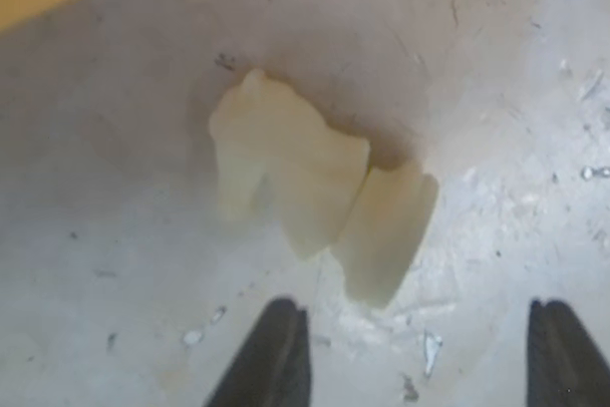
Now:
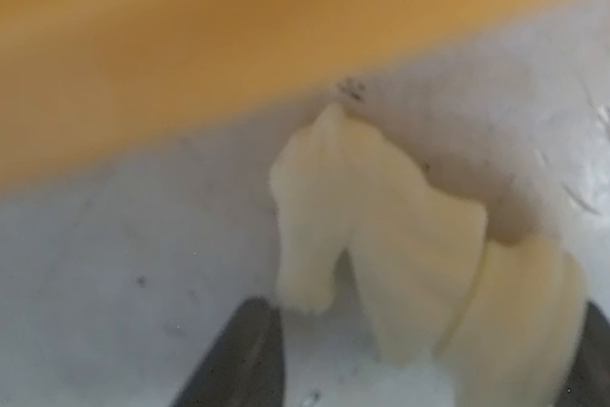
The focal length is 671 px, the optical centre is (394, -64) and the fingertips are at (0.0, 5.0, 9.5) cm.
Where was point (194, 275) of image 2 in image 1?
[118, 223]
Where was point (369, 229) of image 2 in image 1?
[282, 165]
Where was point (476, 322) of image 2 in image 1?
[357, 222]
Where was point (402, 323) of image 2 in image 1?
[304, 231]
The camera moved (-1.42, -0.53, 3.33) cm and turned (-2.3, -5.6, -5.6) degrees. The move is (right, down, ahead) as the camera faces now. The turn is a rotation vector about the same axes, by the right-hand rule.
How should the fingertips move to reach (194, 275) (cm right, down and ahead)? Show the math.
Match in image 1: (118, 223)
Lens distortion: small
Without the rotation = (118, 223) rotated by (2.3, 5.6, 5.6) degrees = (172, 159)
Shift in y = 159 - 275 = -116 px
Pixels from centre = 159 - (-64) = 223 px
Depth = (focal length · move down - pixels from centre · move ahead) / shift = (671 · (-0.53) - 223 · 3.33) / (-116) = (-355.63 - 742.59) / (-116) = -1098.22 / (-116) = 9.5 cm
Right of the camera ≈ -2.8 cm
Down from the camera ≈ 4.5 cm
Offset = (right, down, depth) - fingertips = (-2.8, 4.5, 9.5) - (0.0, 5.0, 9.5) = (-2.8, -0.5, 0.0) cm
Between the fingers? maybe
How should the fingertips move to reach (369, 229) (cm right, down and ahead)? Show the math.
Match in image 1: (282, 165)
Lens distortion: small
Without the rotation = (282, 165) rotated by (2.3, 5.6, 5.6) degrees = (330, 124)
Shift in y = 124 - 229 = -105 px
Pixels from centre = 124 - (-64) = 188 px
Depth = (focal length · move down - pixels from centre · move ahead) / shift = (671 · (-0.53) - 188 · 3.33) / (-105) = (-355.63 - 626.04) / (-105) = -981.67 / (-105) = 9.3 cm
Right of the camera ≈ -0.4 cm
Down from the camera ≈ 3.8 cm
Offset = (right, down, depth) - fingertips = (-0.4, 3.8, 9.3) - (0.0, 5.0, 9.5) = (-0.4, -1.2, -0.2) cm
Between the fingers? maybe
